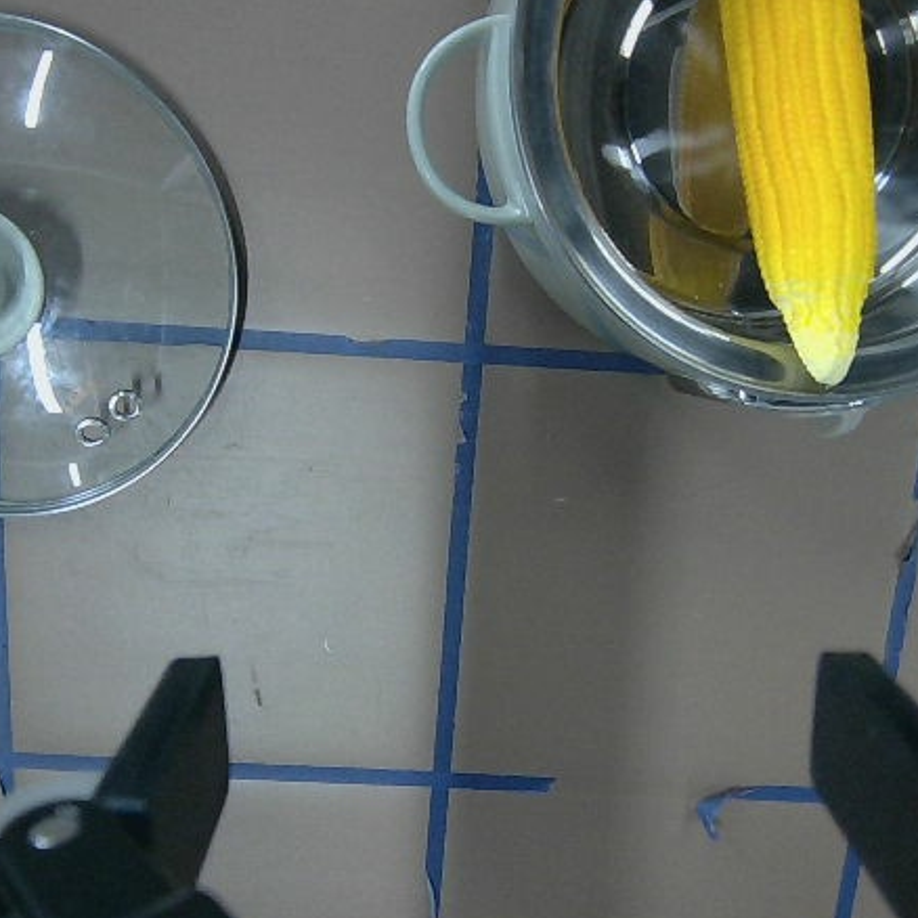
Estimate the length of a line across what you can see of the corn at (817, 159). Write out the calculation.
Real size ≈ 4.6 cm
Edge pixels: (743, 168), (872, 154)
Apparent size = √((872 - 743)² + (168 - 154)²) = 130 px
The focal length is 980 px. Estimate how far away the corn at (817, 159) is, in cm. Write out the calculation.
Depth = focal length × real size / apparent size = 980 × 4.6 / 130 = 34.7 cm
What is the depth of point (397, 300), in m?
0.477
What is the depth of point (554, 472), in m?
0.498
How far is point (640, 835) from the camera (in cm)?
54.5
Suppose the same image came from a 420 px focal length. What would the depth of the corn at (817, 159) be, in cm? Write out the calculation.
Depth = focal length × real size / apparent size = 420 × 4.6 / 130 = 14.9 cm
